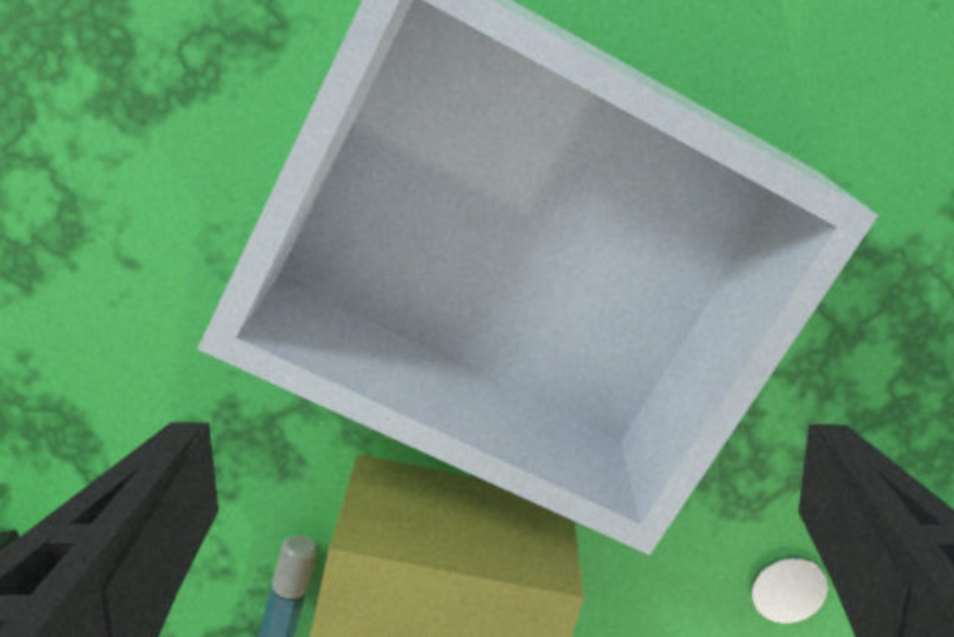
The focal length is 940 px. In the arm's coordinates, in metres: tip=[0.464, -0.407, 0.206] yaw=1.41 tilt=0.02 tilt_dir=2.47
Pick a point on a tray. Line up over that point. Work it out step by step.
Tray: at (528, 256)
Spot straight below the gripper: (508, 231)
Offset right in the picture ~ 0.005 m
Offset up in the picture ~ -0.006 m
Picture right, in the arm's axes = (cos(yaw), sin(yaw)) = (cos(1.41), sin(1.41)) = (0.160, 0.987)
Picture up, in the arm's axes = (-sin(yaw), cos(yaw)) = (-0.987, 0.160)
Move = offset right * picture right + offset up * picture up = 0.005 * (0.160, 0.987) + (-0.006) * (-0.987, 0.160) = (0.007, 0.004) m
Goal = tip + move = (0.464, -0.407) + (0.007, 0.004) = (0.471, -0.403) m
Distance to move = sqrt(0.007**2 + 0.004**2) = 0.008 m
Lined up to begin with (within 0.02 m)? 0.008 < 0.02, so yes
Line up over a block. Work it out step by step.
Block: at (445, 565)
Spot straight below the gripper: (508, 231)
Offset right in the picture ~ -0.014 m
Offset up in the picture ~ -0.069 m
Picture right, in the arm's axes = (cos(yaw), sin(yaw)) = (cos(1.41), sin(1.41)) = (0.160, 0.987)
Picture up, in the arm's axes = (-sin(yaw), cos(yaw)) = (-0.987, 0.160)
Move = offset right * picture right + offset up * picture up = -0.014 * (0.160, 0.987) + (-0.069) * (-0.987, 0.160) = (0.066, -0.025) m
Goal = tip + move = (0.464, -0.407) + (0.066, -0.025) = (0.530, -0.432) m
Distance to move = sqrt(0.066**2 + (-0.025)**2) = 0.071 m
Lined up to begin with (within 0.02 m)? 0.071 >= 0.02, so no
